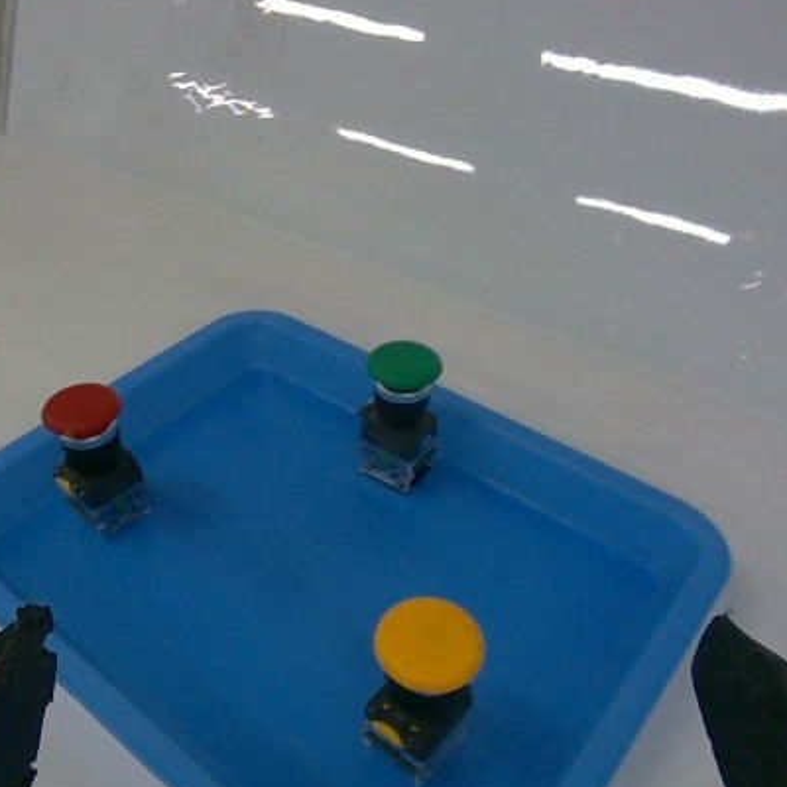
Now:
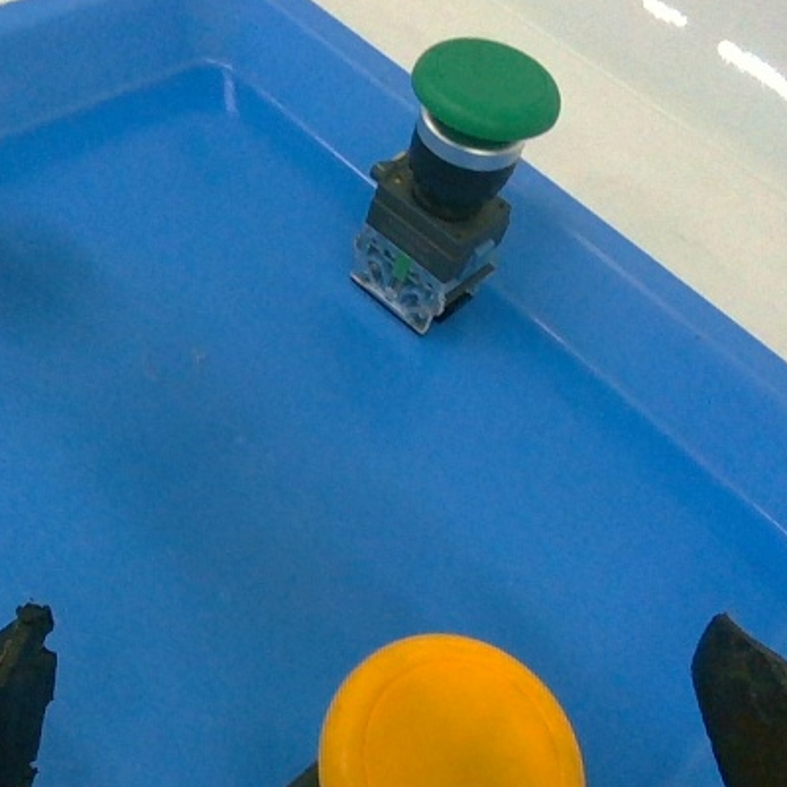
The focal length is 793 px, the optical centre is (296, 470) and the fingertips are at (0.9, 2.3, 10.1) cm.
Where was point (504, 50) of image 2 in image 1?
[409, 344]
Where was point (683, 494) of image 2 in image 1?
[574, 550]
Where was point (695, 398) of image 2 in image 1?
[569, 496]
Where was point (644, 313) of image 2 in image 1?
[528, 456]
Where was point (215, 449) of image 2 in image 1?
[304, 573]
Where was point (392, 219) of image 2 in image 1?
[374, 435]
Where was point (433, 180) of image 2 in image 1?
[390, 411]
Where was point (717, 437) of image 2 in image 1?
[586, 515]
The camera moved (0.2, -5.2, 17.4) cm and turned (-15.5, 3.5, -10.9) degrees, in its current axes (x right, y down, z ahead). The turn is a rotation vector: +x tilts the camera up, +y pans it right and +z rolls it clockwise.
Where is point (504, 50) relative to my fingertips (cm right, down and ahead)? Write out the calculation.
Same point in image 1: (409, 344)
Lens distortion: small
Without the rotation = (409, 344) rotated by (15.5, -3.5, 10.9) degrees = (412, 133)
Parallax in x = 412 - 504 = -92 px
Pixels from centre = 412 - 296 = 116 px
Depth = (focal length · move right - pixels from centre · move ahead) / parallax = (793 · 0.2 - 116 · 17.4) / (-92) = (158.6 - 2018.4) / (-92) = -1859.8 / (-92) = 20.2 cm
Right of the camera ≈ 5.4 cm
Down from the camera ≈ -10.9 cm
From the fingertips = (right, down, depth) - fingertips = (5.4, -10.9, 20.2) - (0.9, 2.3, 10.1) = (4.5, -13.2, 10.1) cm
If I closed now, would that point be between the fingertips? no
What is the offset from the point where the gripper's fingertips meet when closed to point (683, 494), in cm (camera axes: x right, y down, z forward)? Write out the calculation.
Same point in image 1: (574, 550)
Lens distortion: small
Without the rotation = (574, 550) rotated by (15.5, -3.5, 10.9) degrees = (522, 382)
Parallax in x = 522 - 683 = -161 px
Pixels from centre = 522 - 296 = 226 px
Depth = (focal length · move right - pixels from centre · move ahead) / parallax = (793 · 0.2 - 226 · 17.4) / (-161) = (158.6 - 3932.4) / (-161) = -3773.8 / (-161) = 23.4 cm
Right of the camera = (x - centre x) · depth / focal length = (683 - 296) · 23.4 / 793 = 11.4 cm
Down from the camera = (y - centre y) · depth / focal length = (494 - 470) · 23.4 / 793 = 0.7 cm
From the fingertips = (right, down, depth) - fingertips = (11.4, 0.7, 23.4) - (0.9, 2.3, 10.1) = (10.5, -1.6, 13.3) cm
If I closed now, would that point be between the fingertips? no
